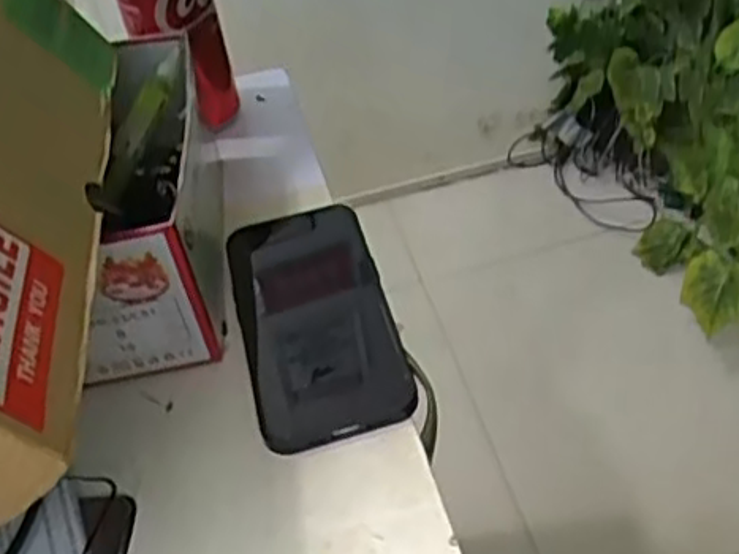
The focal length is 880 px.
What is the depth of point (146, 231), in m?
0.45
